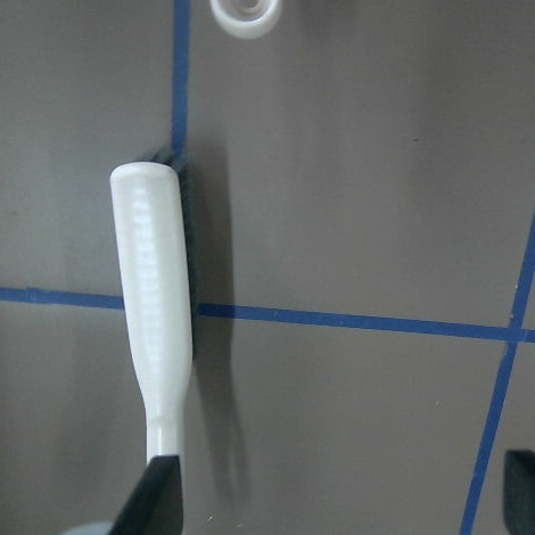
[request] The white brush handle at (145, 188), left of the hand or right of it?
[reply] left
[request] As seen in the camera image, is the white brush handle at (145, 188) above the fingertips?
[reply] yes
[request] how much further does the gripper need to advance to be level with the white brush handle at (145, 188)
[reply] 14.2 cm
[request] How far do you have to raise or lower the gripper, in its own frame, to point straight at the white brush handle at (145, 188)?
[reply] 9.3 cm up
